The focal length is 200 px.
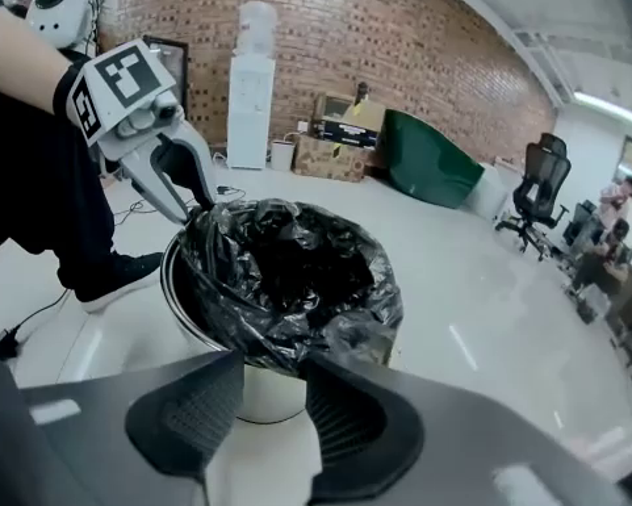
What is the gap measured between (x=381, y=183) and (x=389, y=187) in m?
0.113

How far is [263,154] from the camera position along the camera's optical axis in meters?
1.434

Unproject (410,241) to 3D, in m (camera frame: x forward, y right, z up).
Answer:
(1.039, 0.505, 0.063)

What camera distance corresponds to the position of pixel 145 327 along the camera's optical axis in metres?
0.331

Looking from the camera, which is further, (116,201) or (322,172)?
(322,172)

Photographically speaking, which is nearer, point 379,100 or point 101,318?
point 101,318

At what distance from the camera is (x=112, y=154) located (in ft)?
0.378

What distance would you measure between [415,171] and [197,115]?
2046 mm

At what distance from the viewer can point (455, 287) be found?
79.7cm

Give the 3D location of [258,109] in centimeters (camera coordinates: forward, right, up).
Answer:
(121.6, -37.9, 104.7)

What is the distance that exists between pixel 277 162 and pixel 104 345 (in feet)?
5.328

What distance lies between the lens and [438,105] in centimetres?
182.1

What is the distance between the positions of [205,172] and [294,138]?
173.6 cm

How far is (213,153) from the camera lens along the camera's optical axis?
1.635 m

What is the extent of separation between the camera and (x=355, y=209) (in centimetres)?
121.0

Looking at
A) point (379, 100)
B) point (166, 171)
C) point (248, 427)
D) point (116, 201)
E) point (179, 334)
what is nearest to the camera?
point (166, 171)

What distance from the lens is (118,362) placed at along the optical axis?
9.89 inches

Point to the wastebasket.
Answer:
(270, 401)
